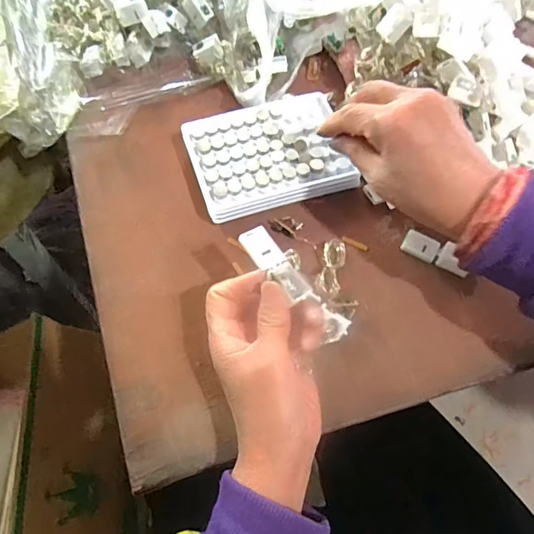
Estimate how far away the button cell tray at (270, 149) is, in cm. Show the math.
Opposite edges: (207, 210), (357, 168)
Physical size ≈ 13.1 cm
Size in pixels = √((357 − 207)² + (210 − 168)²) = 156 px
Focal length ≈ 460 px
Depth = focal length × physical size ÷ size in pixels = 460 × 13.1 ÷ 156 = 38.6 cm
